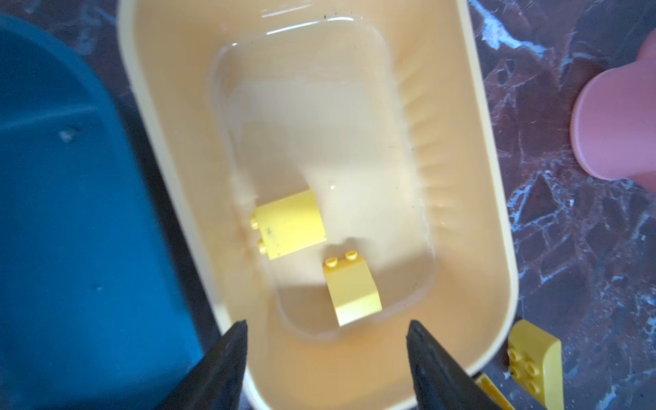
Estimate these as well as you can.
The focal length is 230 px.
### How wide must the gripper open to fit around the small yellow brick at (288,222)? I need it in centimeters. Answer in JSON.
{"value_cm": 3.8}

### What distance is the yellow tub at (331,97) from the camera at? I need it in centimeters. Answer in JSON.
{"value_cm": 17.2}

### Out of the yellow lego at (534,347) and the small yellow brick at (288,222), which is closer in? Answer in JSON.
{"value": "small yellow brick"}

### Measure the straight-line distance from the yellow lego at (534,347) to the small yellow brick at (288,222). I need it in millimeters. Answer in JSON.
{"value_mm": 236}

